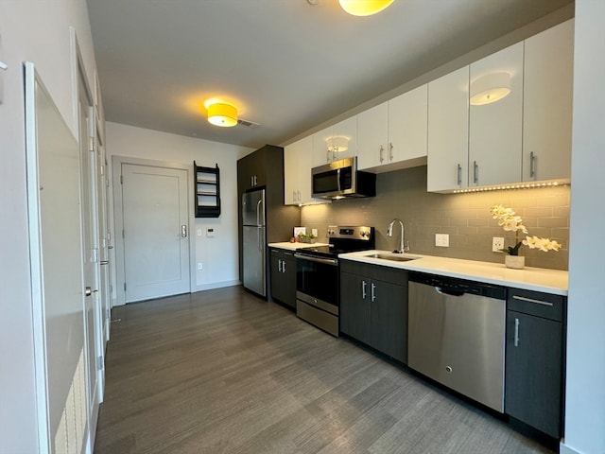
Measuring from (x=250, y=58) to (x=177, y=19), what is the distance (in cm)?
62

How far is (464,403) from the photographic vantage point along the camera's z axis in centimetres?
178

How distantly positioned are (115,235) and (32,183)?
3739mm

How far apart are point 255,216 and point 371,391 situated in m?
2.93

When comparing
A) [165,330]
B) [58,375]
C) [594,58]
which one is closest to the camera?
[58,375]

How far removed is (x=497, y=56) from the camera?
1.78m

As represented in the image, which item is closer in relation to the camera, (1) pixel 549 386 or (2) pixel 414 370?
(1) pixel 549 386

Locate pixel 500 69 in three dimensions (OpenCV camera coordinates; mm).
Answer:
(1359, -1080, 1768)

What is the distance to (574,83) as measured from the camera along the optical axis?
4.28ft

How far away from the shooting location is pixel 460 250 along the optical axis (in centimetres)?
233

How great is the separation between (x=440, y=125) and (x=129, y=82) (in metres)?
3.04

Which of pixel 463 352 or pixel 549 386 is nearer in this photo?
pixel 549 386

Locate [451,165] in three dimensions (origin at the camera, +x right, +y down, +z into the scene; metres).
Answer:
(1.18, -0.48, 2.05)

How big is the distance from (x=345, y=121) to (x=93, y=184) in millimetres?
2454

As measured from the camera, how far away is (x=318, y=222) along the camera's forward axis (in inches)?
156

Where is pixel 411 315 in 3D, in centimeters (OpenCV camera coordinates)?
(86, 70, 204)

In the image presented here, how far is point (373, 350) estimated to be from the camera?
2455 millimetres

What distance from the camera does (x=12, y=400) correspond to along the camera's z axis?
543mm

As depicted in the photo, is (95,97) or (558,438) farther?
(95,97)

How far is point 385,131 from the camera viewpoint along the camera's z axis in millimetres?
2527

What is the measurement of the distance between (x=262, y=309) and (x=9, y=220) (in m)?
3.28

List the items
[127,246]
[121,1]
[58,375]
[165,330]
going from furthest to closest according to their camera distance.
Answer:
[127,246], [165,330], [121,1], [58,375]

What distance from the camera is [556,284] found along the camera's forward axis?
144cm
